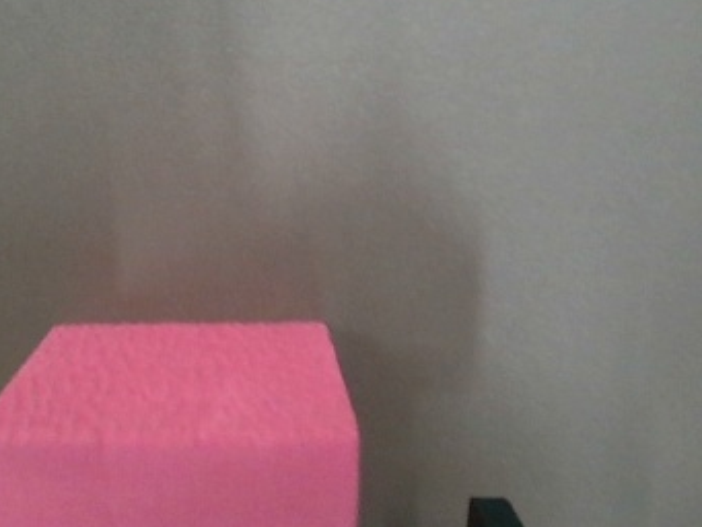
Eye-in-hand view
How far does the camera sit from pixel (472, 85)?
Approximately 171 millimeters.
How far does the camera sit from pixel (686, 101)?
Approximately 177 millimeters.
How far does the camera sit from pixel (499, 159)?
Approximately 175 millimeters.
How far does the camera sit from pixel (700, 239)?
Approximately 184 millimeters.
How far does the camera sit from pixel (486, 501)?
Approximately 150 millimeters.
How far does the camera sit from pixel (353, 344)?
Approximately 180 millimeters.
